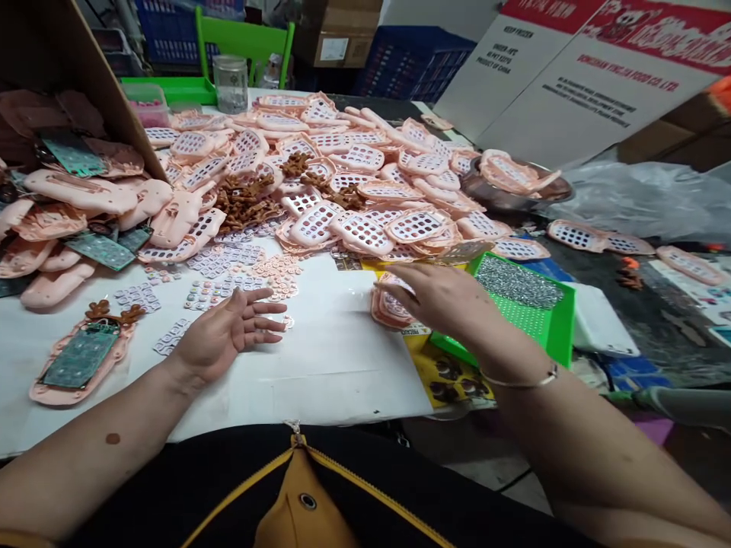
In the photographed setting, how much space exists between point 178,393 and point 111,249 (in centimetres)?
25.8

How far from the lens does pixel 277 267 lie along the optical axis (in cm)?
35.5

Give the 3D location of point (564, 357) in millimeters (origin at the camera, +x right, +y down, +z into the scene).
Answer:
(234, 140, 418)

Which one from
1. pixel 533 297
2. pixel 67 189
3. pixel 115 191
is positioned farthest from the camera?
pixel 533 297

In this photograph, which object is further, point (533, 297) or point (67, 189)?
point (533, 297)

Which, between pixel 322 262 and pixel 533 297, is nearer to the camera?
pixel 322 262

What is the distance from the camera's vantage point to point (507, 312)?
18.68 inches

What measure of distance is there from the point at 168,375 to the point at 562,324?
524mm

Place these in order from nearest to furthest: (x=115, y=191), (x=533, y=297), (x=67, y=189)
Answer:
(x=67, y=189) → (x=115, y=191) → (x=533, y=297)

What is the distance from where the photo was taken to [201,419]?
0.22 meters

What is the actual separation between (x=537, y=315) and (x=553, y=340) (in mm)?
58

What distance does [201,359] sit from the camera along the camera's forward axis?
185mm

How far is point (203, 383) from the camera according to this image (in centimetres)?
20.0

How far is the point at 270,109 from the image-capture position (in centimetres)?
48.8

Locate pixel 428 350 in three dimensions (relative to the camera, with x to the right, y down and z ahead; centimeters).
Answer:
(7.6, 13.7, 37.9)

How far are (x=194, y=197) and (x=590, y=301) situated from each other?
65.2cm

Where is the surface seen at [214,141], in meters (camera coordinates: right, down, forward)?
(-0.250, -0.305, 0.356)

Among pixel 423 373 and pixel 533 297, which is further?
pixel 533 297

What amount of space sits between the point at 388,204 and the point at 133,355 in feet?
1.59

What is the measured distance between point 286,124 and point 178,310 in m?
0.50

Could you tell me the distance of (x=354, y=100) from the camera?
81.1cm

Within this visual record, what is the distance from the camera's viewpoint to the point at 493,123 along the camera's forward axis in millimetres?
878

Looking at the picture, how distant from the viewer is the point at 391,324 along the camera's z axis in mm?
382
